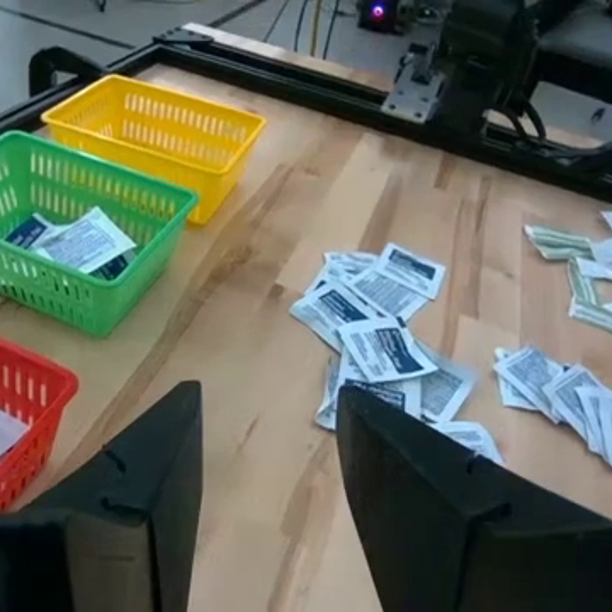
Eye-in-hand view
The green basket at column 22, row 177: how far above or below the gripper axis, as the wrist camera sees it?
Answer: 1.0 centimeters up.
Sideways move to line up with the green basket, please.
[1] 16.0 centimeters left [2] 16.0 centimeters right
Answer: 1
What's the approach-axis offset to the green basket from the fingertips?
[1] 16.1 centimeters [2] 31.6 centimeters
Answer: 2
